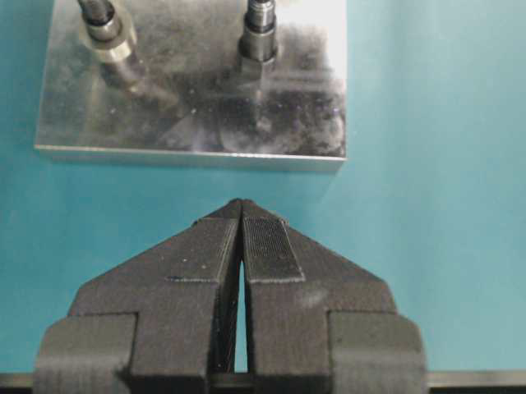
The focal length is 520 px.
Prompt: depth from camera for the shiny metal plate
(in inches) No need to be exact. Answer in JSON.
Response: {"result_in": 10}

